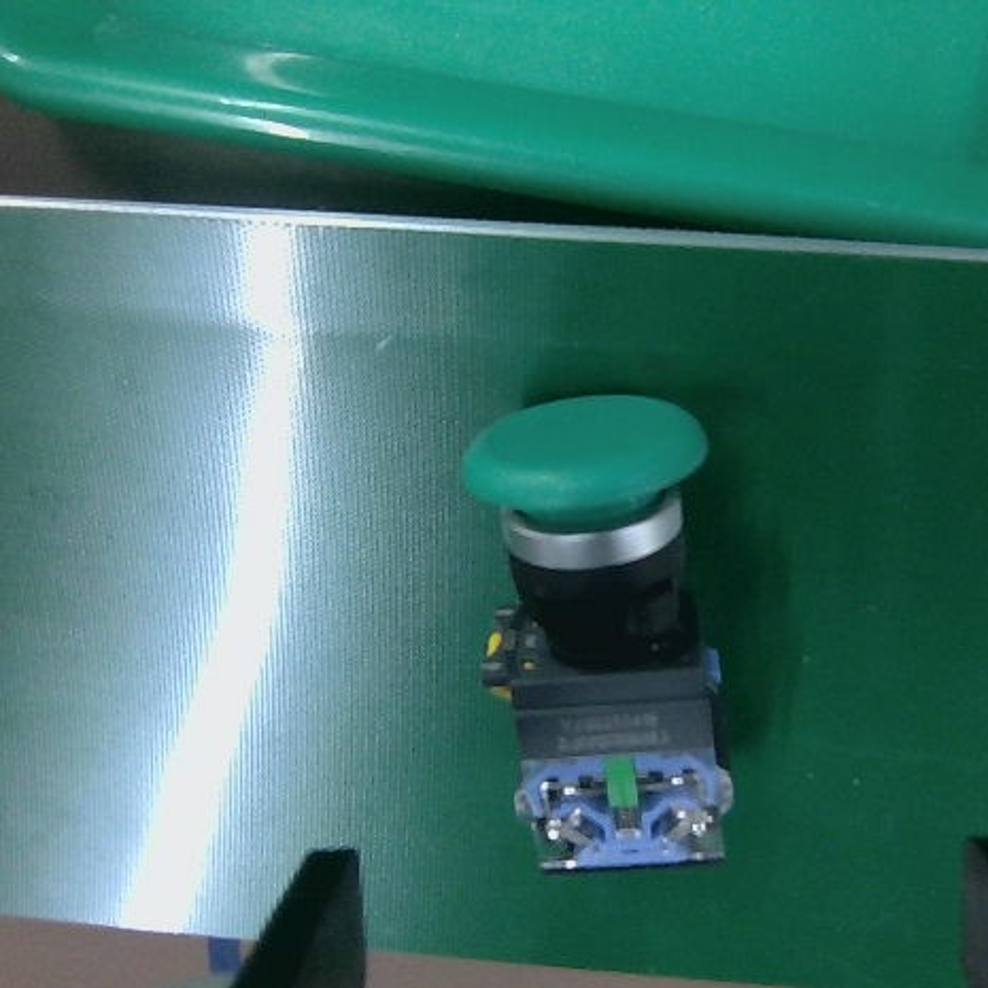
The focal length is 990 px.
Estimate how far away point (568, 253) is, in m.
0.163
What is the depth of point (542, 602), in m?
0.156
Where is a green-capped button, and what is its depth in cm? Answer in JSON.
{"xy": [585, 462], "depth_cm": 14.8}
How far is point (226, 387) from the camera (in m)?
0.175
